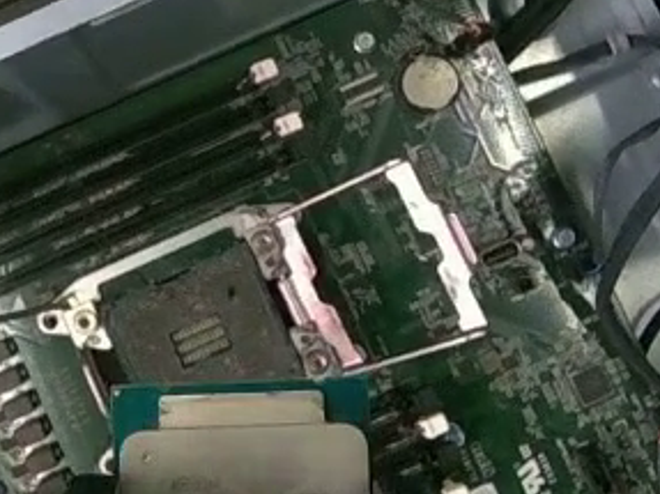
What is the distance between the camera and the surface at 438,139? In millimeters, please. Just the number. 340
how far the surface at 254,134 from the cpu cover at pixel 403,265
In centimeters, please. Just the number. 7.2
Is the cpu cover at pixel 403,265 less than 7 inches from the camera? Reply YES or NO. NO
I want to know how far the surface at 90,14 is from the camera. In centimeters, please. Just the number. 18.0
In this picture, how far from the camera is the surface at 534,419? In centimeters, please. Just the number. 34.5
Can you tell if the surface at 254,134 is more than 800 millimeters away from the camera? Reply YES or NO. NO
